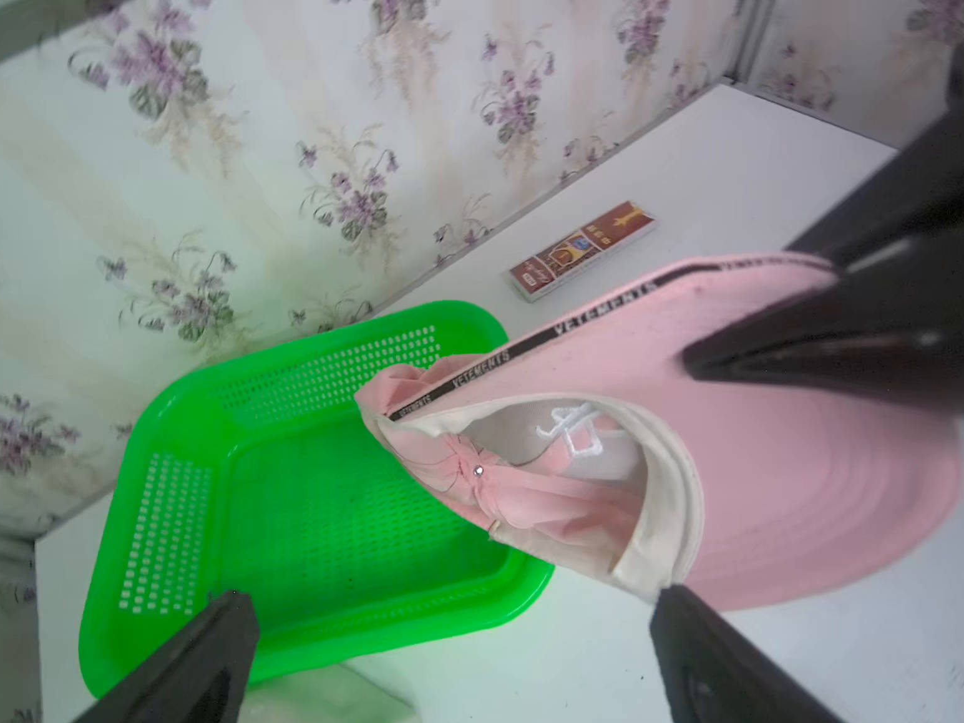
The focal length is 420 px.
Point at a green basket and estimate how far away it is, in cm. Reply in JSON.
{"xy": [264, 500], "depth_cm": 44.8}
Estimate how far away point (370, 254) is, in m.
0.541
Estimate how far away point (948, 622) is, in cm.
30.1
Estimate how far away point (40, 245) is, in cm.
36.1
